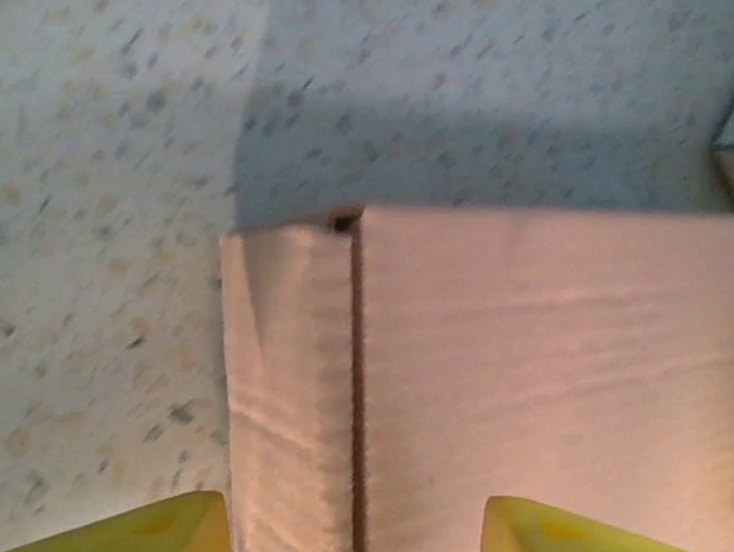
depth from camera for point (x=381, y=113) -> 14.6cm
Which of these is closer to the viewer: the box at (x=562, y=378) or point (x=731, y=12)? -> the box at (x=562, y=378)
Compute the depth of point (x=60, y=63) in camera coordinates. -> 10.8cm
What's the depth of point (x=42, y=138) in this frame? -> 10.7cm
